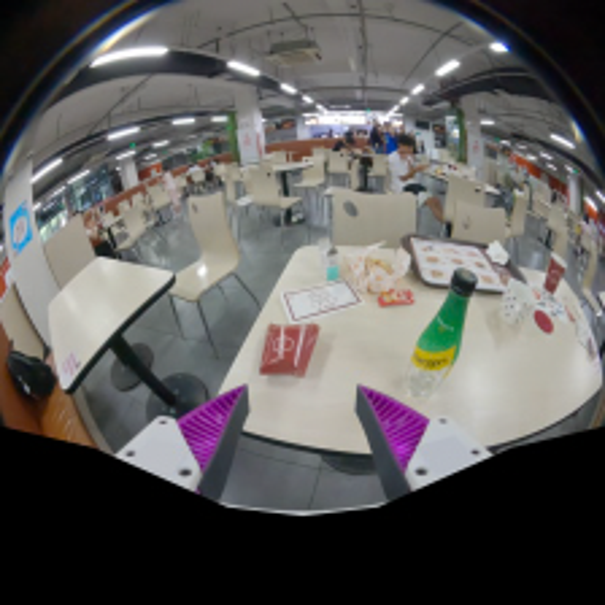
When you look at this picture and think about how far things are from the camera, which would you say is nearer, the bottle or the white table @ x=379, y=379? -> the bottle
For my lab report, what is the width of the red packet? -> about 8.6 cm
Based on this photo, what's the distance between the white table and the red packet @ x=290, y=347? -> about 15.5 cm
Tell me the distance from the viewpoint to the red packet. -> about 38.2 cm
